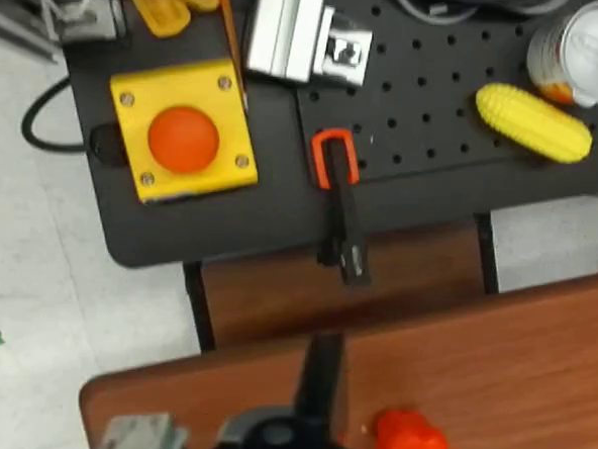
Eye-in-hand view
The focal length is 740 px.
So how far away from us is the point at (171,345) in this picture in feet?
The distance from the camera to the point at (171,345) is 4.2 feet.

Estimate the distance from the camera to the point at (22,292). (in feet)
In this image, the depth of the point at (22,292) is roughly 4.1 feet.

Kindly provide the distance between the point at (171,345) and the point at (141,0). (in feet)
distance from the point at (171,345) to the point at (141,0) is roughly 2.8 feet

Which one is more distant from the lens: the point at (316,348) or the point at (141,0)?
Checking the point at (316,348) against the point at (141,0), the farther from the camera turns out to be the point at (141,0).

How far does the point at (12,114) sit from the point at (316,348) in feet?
From the point at (316,348) to the point at (12,114) it is 3.8 feet.

